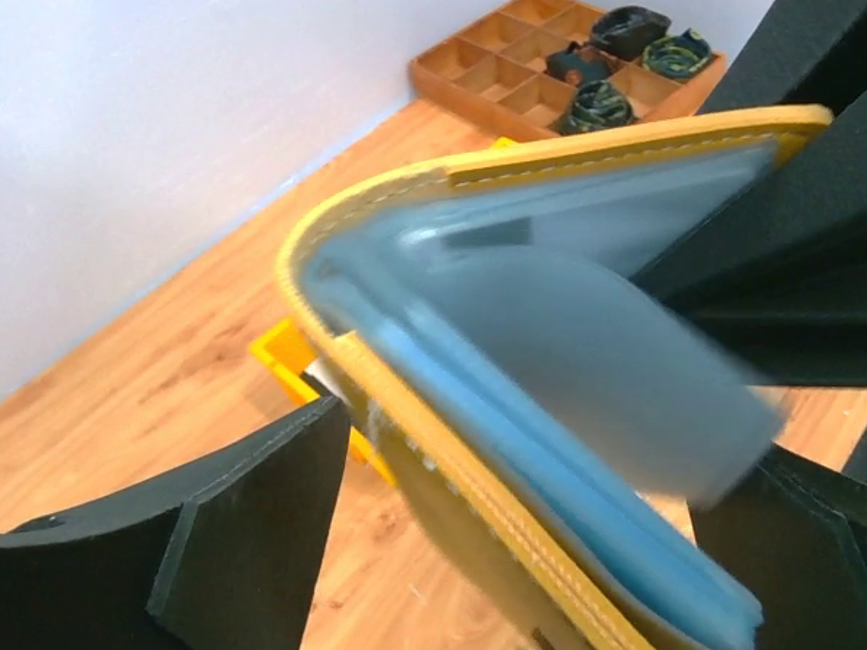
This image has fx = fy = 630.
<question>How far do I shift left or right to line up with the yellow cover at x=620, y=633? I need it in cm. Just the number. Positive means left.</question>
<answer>-1.4</answer>
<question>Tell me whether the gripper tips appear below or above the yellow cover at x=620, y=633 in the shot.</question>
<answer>above</answer>
